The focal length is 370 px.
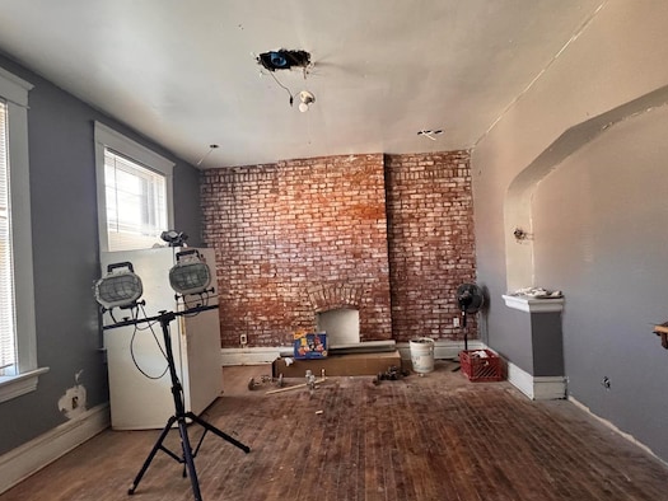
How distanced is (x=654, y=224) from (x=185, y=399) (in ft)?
12.3

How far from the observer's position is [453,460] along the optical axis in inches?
94.8

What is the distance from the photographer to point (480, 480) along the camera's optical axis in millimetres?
2175

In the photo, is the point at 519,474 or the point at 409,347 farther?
the point at 409,347

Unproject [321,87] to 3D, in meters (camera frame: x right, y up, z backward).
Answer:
(-0.10, 1.37, -3.19)

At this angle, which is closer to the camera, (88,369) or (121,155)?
(88,369)

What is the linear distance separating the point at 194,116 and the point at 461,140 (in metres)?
3.23

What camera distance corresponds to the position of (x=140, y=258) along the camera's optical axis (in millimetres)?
3345

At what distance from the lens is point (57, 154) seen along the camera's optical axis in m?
3.05

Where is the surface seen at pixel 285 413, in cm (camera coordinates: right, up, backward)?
(-45, -154, -345)

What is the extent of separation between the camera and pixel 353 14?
2.27m

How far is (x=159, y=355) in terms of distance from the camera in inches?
129

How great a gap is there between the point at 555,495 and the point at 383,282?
345cm

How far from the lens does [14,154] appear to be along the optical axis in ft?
8.71

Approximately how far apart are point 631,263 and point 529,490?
159 cm

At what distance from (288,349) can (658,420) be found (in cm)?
417

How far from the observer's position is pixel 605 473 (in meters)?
2.16

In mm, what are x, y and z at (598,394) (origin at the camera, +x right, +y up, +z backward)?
(2119, -1157, -2846)

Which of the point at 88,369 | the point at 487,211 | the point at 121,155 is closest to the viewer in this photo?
the point at 88,369

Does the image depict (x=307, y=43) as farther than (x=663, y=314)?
Yes

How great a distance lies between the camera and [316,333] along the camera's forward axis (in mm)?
4846

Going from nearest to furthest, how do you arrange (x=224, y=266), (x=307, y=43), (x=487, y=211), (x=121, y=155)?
(x=307, y=43) < (x=121, y=155) < (x=487, y=211) < (x=224, y=266)

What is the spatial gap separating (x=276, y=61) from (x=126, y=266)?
175 centimetres
